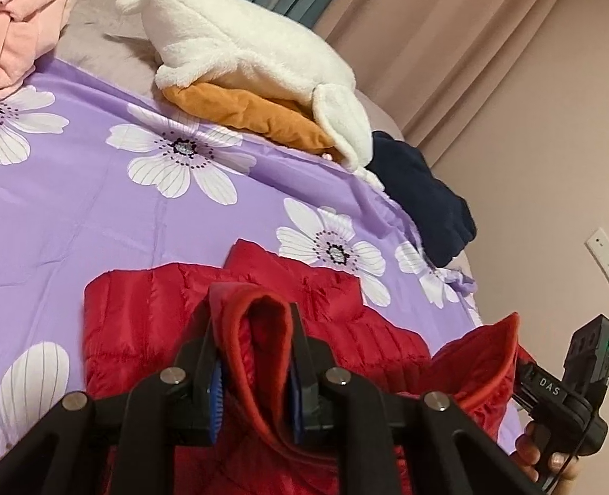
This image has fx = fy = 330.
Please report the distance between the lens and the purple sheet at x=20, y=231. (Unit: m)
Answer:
Approx. 0.213 m
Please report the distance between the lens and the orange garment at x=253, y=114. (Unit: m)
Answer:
Approx. 0.452 m
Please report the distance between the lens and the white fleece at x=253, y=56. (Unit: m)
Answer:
Approx. 0.419 m
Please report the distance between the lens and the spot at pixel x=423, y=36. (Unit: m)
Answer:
Approx. 1.032 m
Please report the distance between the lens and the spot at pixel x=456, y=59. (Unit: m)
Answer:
Approx. 1.106 m
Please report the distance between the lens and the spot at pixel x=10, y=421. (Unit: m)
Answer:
Approx. 0.126 m
